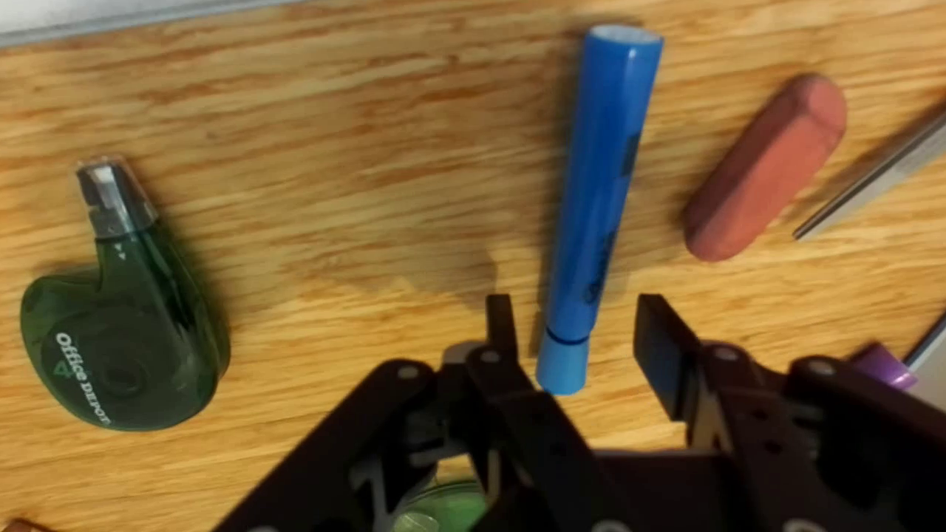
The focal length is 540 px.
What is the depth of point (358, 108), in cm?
13.6
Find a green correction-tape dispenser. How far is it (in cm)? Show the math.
Pixel: (126, 333)
Endpoints: (28, 355), (187, 261)
Apparent span = sqrt((187 - 28)^2 + (355 - 261)^2) = 185 px
Real span ≈ 5.1 cm
Distance = focal length * real span / apparent span = 540 * 5.1 / 185 = 14.9 cm
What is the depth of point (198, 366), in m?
0.155
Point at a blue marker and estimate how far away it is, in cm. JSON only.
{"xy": [602, 185], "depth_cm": 14.0}
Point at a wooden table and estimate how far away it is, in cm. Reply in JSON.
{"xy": [332, 185], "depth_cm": 14.8}
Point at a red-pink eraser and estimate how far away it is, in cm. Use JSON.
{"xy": [765, 170], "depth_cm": 14.9}
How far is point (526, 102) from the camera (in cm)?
14.1
